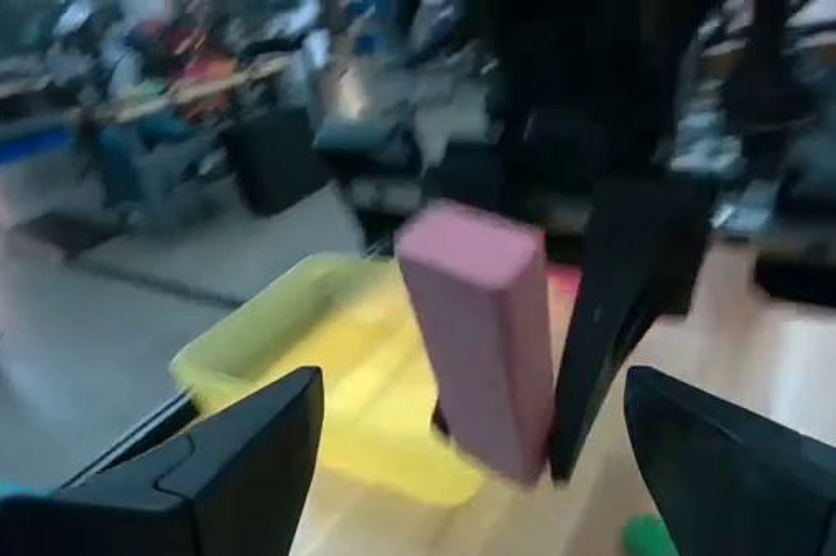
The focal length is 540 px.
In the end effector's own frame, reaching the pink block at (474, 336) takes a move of 2 mm to the left, 13 mm up and 1 mm forward.
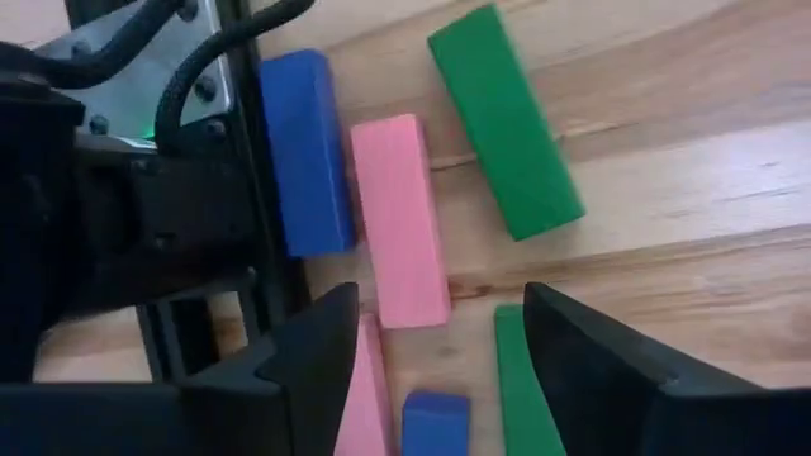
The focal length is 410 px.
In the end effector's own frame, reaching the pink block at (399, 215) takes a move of 14 mm to the left, 7 mm up and 56 mm forward.
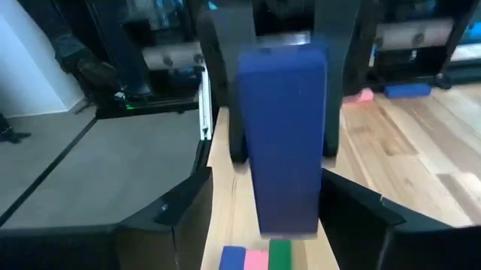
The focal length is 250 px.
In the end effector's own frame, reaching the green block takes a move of 24 mm to the right, 144 mm down and 94 mm forward.
